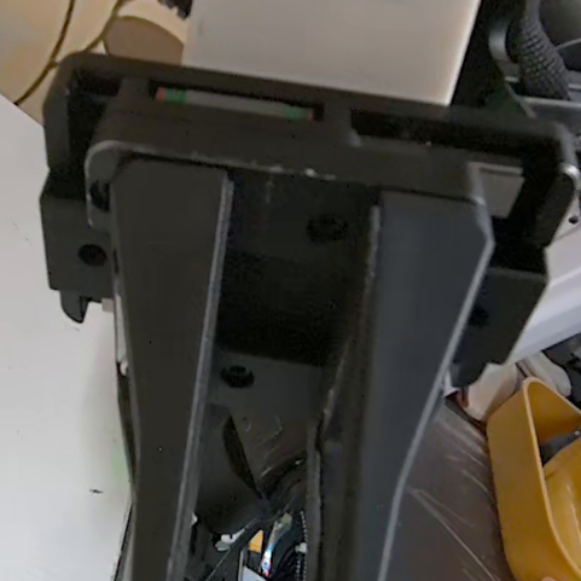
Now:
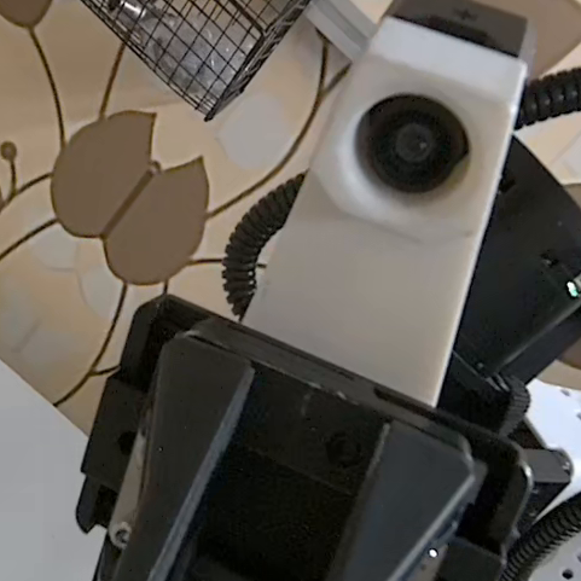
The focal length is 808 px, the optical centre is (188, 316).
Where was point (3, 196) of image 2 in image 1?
out of view
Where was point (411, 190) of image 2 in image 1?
moved
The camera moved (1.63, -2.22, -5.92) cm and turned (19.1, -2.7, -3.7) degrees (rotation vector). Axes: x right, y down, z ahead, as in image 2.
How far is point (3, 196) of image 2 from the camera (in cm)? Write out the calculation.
Match in image 1: out of view, so can't triangulate
Estimated depth ≈ 77.9 cm
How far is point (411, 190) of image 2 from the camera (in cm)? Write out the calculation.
Match in image 1: it moved, so can't triangulate
Estimated depth ≈ 15.9 cm
